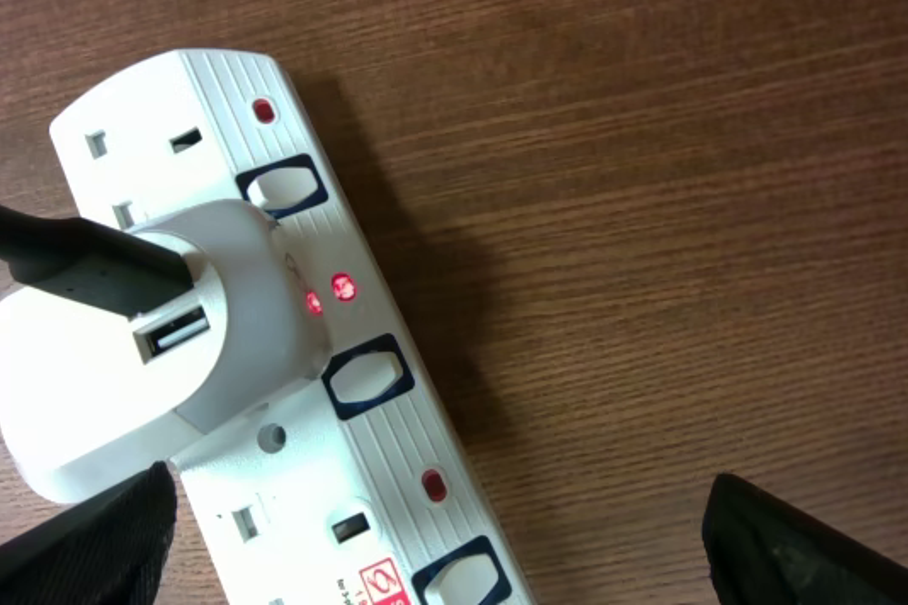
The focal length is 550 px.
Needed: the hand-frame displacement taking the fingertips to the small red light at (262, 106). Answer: 4.9 cm to the left, then 5.6 cm up, then 8.6 cm forward
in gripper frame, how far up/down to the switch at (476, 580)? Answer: 4.3 cm down
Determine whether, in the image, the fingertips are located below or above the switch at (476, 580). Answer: above
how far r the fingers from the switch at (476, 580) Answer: about 4.7 cm
